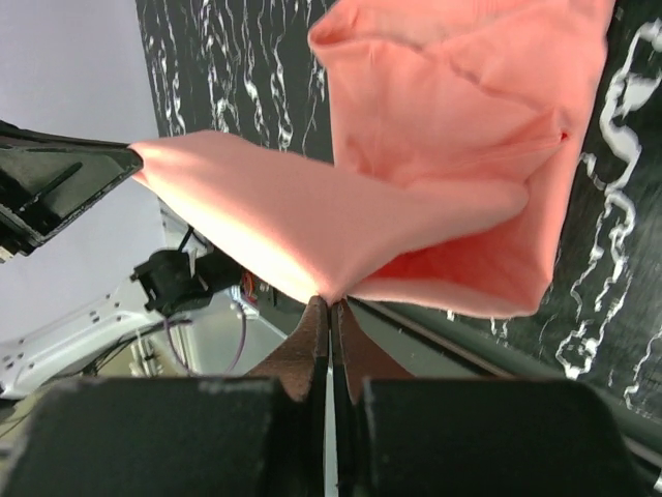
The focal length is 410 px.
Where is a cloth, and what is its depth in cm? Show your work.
Location: (462, 98)
Edges: (143, 158), (577, 158)
Span in pixels = 577 - 143 = 434 px
True span ~ 27.3 cm
Distance = focal length * true span / span in pixels = 410 * 27.3 / 434 = 25.8 cm
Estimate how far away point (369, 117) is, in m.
0.351
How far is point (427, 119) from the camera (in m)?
0.308
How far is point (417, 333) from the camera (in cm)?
40.8
